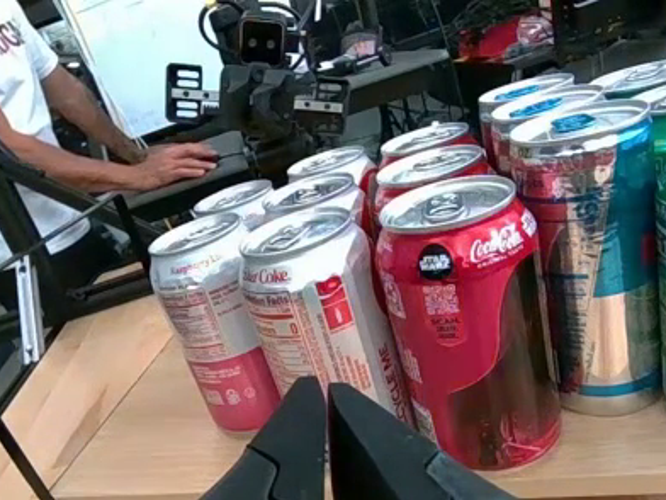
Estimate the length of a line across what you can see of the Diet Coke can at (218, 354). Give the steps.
Physical size ≈ 12.6 cm
Endpoints: (192, 221), (233, 429)
Size in the image = √((233 - 192)² + (429 - 221)²) = 212 px
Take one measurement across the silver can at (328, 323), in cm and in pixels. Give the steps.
Physical size ≈ 5.6 cm
Endpoints: (261, 341), (381, 310)
Size in the image = √((381 - 261)² + (341 - 310)²) = 124 px
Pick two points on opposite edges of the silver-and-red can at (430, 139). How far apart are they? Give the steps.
Physical size ≈ 5.4 cm
Endpoints: (381, 152), (470, 129)
Size in the image = √((470 - 381)² + (152 - 129)²) = 92 px
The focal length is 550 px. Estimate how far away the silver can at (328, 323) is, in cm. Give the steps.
Distance = focal length · physical size / size in the image = 550 · 5.6 / 124 = 24.8 cm
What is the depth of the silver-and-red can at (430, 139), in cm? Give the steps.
Distance = focal length · physical size / size in the image = 550 · 5.4 / 92 = 32.3 cm
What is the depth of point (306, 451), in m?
0.073
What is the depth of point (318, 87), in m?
0.584
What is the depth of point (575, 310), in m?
0.238
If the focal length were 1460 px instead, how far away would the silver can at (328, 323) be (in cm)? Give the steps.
Distance = focal length · physical size / size in the image = 1460 · 5.6 / 124 = 65.9 cm
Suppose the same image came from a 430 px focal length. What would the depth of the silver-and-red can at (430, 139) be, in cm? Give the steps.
Distance = focal length · physical size / size in the image = 430 · 5.4 / 92 = 25.2 cm
